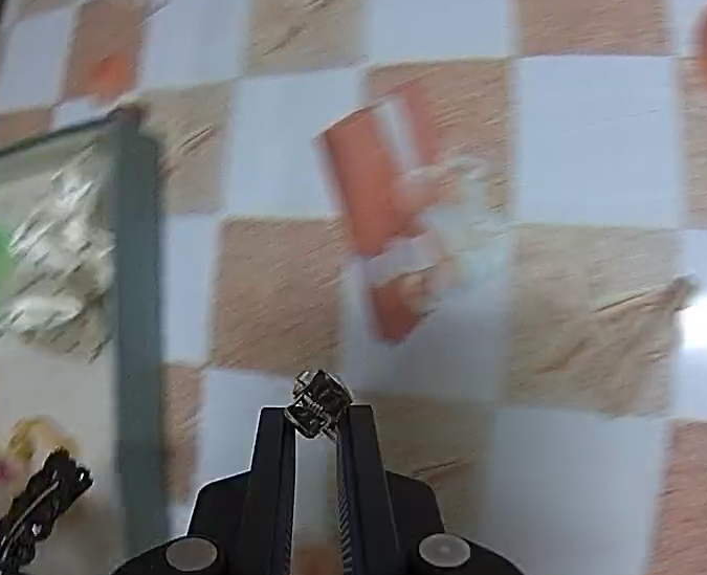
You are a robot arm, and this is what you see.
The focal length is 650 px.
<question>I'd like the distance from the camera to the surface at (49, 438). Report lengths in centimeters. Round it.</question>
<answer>About 31 cm.</answer>
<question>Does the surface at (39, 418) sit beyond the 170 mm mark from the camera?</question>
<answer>Yes.</answer>
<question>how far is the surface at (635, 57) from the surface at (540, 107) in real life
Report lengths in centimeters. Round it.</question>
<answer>About 4 cm.</answer>
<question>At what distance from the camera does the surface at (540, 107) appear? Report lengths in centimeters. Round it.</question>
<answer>About 24 cm.</answer>
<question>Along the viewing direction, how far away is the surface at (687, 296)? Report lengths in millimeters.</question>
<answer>About 208 mm.</answer>
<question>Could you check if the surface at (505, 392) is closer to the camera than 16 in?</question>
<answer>Yes.</answer>
